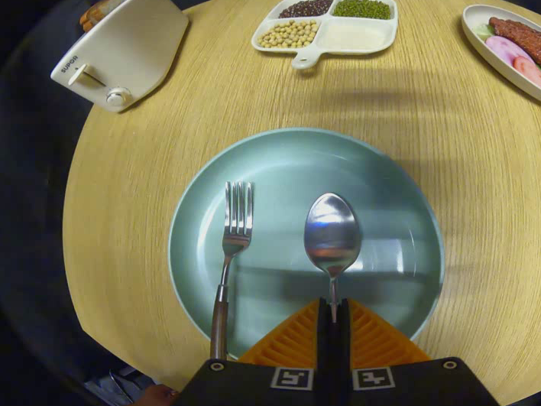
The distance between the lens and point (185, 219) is 193 millimeters.
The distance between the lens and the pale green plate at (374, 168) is 153 millimeters.
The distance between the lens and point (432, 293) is 124 millimeters.
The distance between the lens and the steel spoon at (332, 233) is 165 millimeters.
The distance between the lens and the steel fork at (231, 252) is 192 millimeters.
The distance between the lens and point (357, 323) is 104 millimeters.
